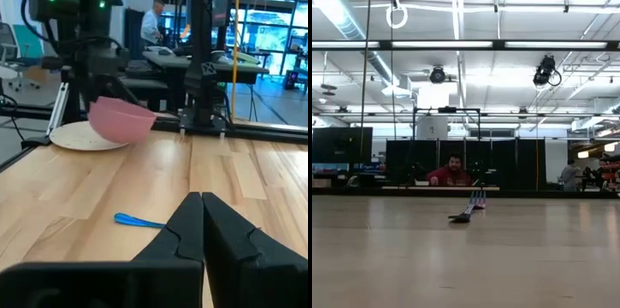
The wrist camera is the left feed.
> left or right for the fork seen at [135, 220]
Left
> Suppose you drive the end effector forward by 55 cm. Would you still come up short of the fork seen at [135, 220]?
No
